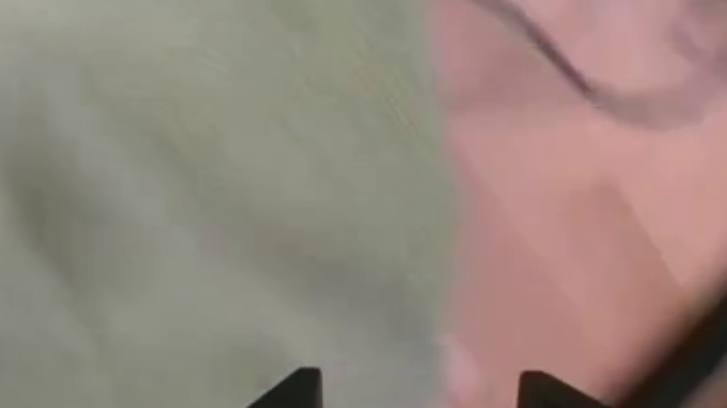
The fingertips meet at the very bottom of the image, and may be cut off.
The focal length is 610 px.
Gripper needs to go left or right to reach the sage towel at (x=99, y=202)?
left

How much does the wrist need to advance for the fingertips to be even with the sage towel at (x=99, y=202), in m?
0.095 meters

